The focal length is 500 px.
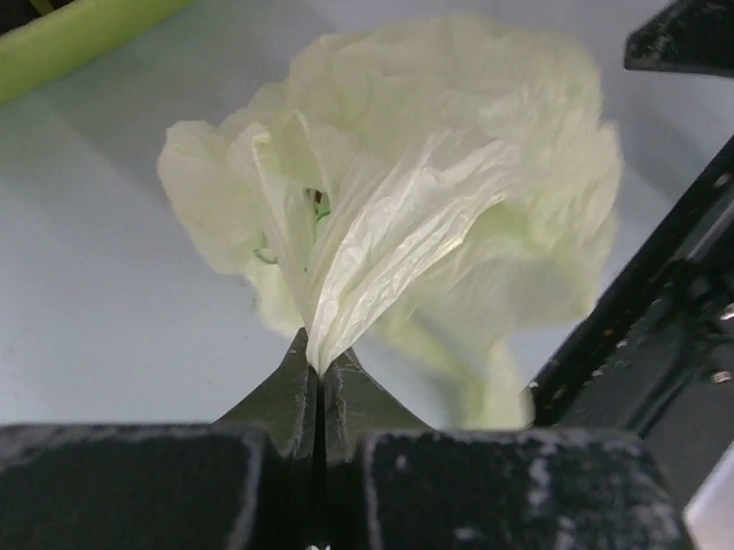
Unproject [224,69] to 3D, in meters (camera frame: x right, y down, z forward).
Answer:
(-0.119, -0.171, 0.401)

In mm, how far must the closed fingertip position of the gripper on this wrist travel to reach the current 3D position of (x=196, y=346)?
248

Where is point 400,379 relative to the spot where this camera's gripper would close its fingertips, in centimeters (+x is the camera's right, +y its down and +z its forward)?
(3.9, 6.2, 23.9)

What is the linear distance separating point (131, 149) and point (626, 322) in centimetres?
43.0

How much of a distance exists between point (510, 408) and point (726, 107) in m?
0.345

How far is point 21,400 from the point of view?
0.339 meters

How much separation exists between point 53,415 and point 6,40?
10.15 inches

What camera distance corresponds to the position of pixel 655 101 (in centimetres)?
46.0

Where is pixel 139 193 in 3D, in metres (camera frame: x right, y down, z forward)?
(-0.180, -0.065, 0.375)

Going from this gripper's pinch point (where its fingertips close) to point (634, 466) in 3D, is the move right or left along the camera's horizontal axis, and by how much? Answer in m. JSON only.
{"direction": "right", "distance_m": 0.031}

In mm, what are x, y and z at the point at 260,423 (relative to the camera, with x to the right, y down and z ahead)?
(-17, 24, 78)

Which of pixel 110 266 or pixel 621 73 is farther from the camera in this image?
pixel 621 73

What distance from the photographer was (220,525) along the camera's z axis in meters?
0.030

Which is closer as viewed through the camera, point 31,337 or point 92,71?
point 31,337

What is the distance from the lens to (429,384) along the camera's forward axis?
15.39 inches

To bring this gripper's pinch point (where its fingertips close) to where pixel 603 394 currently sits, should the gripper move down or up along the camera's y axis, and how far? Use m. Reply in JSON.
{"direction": "down", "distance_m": 0.077}

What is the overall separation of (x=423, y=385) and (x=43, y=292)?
29.9 cm

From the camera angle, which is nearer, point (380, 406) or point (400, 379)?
point (380, 406)

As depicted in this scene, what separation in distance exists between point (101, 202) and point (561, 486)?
0.408 metres

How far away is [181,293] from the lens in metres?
0.369

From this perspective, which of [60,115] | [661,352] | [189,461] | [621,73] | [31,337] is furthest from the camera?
[621,73]

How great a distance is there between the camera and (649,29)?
0.177 metres

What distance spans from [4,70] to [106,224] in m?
0.123

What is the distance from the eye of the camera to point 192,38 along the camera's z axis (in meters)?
0.401

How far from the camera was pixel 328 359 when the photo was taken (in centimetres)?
11.3

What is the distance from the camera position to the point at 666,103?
1.515ft

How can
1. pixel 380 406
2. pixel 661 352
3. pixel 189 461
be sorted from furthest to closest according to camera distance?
pixel 661 352 > pixel 380 406 > pixel 189 461
